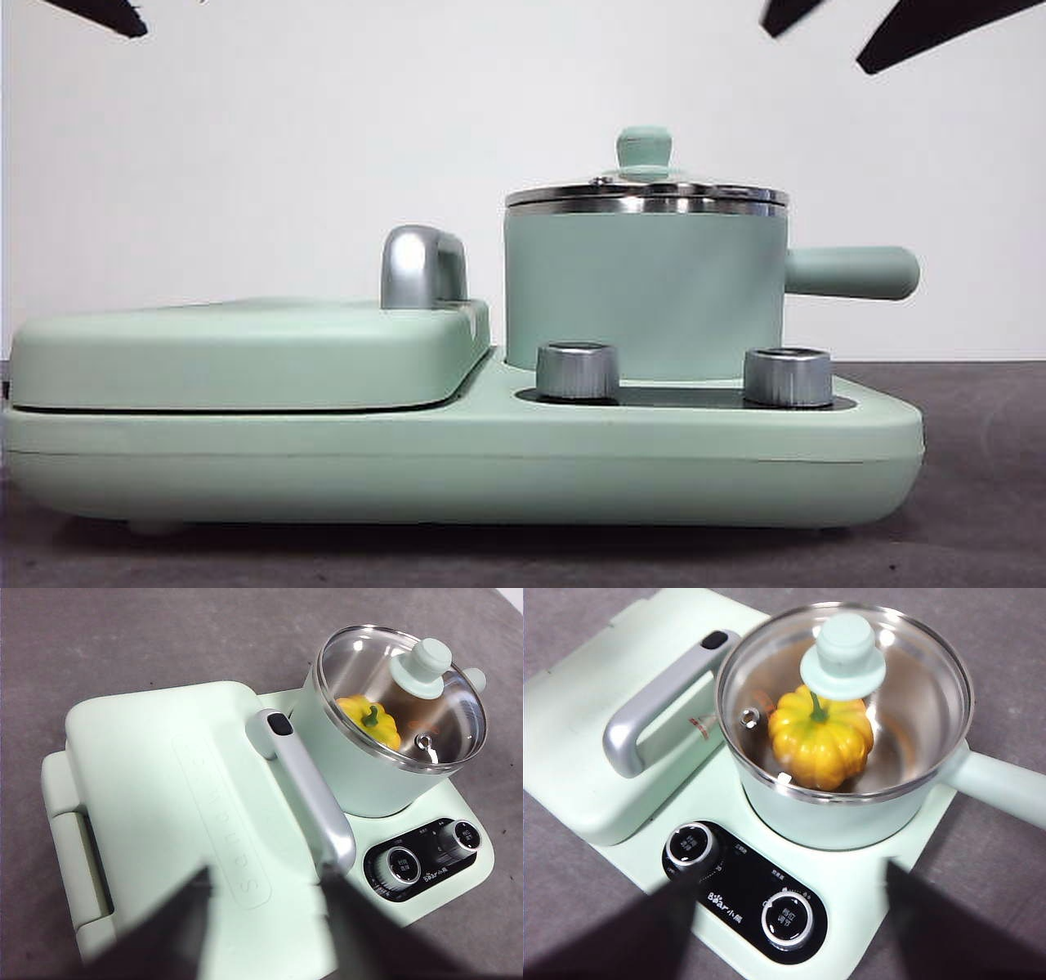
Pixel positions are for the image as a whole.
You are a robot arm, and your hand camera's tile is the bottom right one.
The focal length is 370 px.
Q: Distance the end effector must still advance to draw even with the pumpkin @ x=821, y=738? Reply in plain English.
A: The gripper's remaining advance to be level with the pumpkin @ x=821, y=738 is 15.4 cm.
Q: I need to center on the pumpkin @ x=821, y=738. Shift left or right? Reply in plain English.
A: The lateral correction needed for the pumpkin @ x=821, y=738 is to the right.
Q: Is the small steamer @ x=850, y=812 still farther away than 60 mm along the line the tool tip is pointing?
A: Yes.
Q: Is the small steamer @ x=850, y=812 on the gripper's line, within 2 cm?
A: No.
